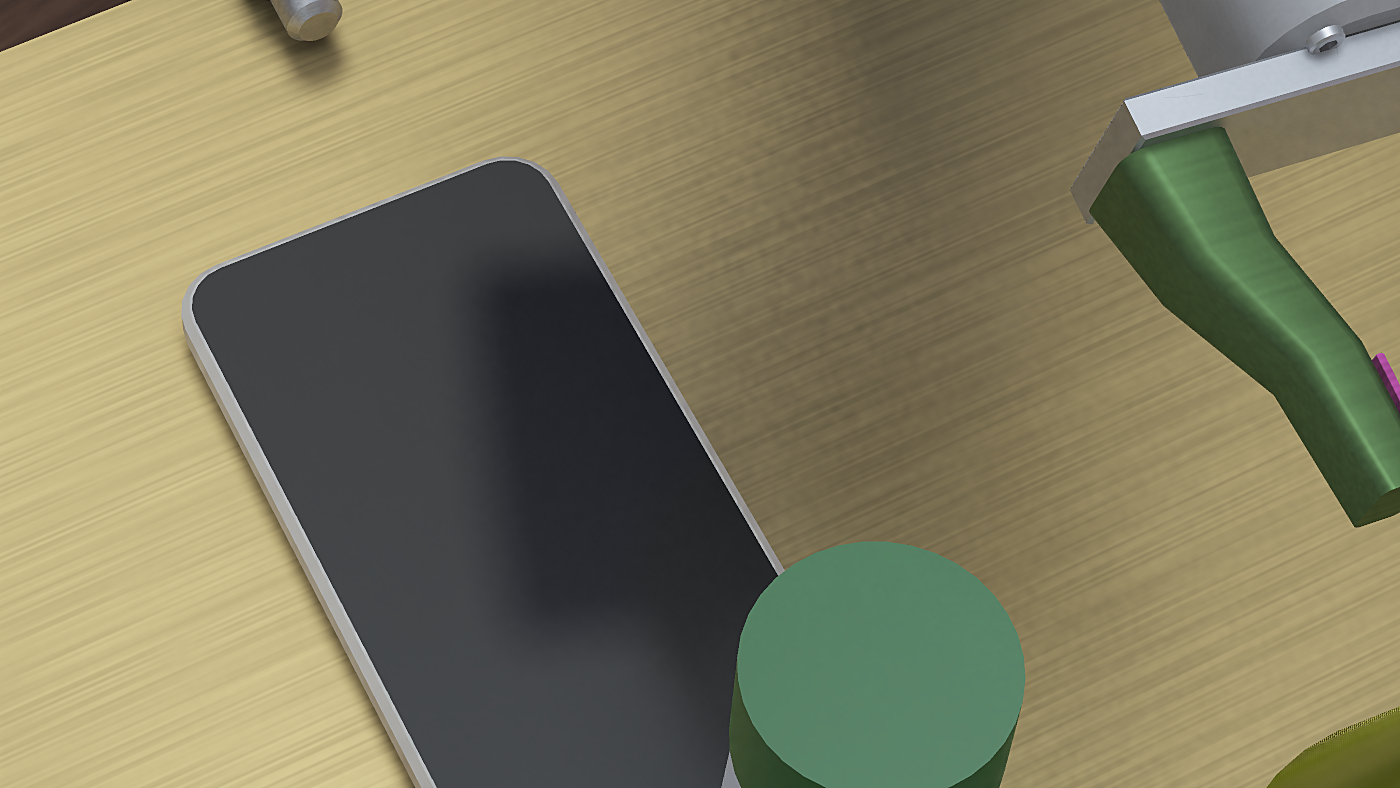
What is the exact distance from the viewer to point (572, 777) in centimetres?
63.2

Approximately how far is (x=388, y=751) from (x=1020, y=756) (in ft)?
0.351

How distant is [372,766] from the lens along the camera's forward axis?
64.1 centimetres

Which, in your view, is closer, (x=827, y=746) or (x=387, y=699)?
(x=827, y=746)

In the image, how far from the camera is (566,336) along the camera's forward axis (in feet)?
2.220

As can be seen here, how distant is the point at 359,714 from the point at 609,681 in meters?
0.043

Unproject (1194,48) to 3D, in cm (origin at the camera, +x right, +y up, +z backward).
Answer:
(6.4, 4.5, -49.1)

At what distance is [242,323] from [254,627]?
2.24 inches

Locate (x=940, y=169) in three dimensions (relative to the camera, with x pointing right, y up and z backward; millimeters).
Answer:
(45, 42, -709)

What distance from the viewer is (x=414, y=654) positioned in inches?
25.31

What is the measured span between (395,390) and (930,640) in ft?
0.932

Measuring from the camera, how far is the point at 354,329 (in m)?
0.675

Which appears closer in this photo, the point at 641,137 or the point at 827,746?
the point at 827,746

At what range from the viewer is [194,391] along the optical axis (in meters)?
0.677

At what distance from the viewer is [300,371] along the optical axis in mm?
671

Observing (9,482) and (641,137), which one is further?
(641,137)

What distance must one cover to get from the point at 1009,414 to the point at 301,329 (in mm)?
127

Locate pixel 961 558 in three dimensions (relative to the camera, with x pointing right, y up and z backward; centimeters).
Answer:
(4.6, -2.9, -66.6)

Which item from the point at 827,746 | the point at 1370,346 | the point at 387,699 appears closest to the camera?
the point at 827,746

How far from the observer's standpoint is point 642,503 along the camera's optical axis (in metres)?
0.660

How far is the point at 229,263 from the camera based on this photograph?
0.682m

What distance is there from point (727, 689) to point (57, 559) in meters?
0.119

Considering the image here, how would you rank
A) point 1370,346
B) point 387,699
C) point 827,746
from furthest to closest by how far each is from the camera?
point 1370,346 → point 387,699 → point 827,746
